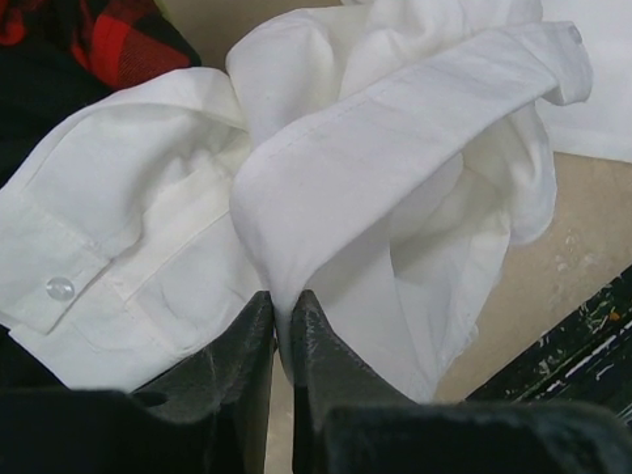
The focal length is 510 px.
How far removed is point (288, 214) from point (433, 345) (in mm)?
109

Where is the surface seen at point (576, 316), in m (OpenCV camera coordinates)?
(0.231, 0.070, 0.454)

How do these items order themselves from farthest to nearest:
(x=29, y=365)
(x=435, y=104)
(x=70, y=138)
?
(x=29, y=365)
(x=70, y=138)
(x=435, y=104)

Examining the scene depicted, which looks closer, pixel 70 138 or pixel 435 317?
pixel 70 138

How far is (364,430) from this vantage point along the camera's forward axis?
0.106 feet

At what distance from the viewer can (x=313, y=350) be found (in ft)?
0.318

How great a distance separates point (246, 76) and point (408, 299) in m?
0.117

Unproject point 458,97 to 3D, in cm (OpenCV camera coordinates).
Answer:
(5.0, -4.9, 17.7)

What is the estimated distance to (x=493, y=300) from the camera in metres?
0.445

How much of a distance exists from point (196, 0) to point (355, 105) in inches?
11.90

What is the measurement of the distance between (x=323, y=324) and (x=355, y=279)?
0.069 meters

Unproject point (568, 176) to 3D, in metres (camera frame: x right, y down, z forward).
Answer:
(0.221, -0.053, 0.442)

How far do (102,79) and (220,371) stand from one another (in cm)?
18.3

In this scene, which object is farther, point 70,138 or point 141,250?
point 141,250

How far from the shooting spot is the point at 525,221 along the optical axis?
0.796 ft

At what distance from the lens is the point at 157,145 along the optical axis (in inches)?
8.02

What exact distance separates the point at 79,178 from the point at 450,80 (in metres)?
0.148

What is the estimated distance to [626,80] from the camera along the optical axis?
43.0 centimetres

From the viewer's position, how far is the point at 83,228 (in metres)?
0.210

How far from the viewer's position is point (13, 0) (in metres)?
0.243

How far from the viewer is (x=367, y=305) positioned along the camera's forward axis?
187 millimetres

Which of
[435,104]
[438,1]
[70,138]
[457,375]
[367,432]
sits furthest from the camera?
[457,375]

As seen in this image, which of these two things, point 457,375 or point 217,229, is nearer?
point 217,229
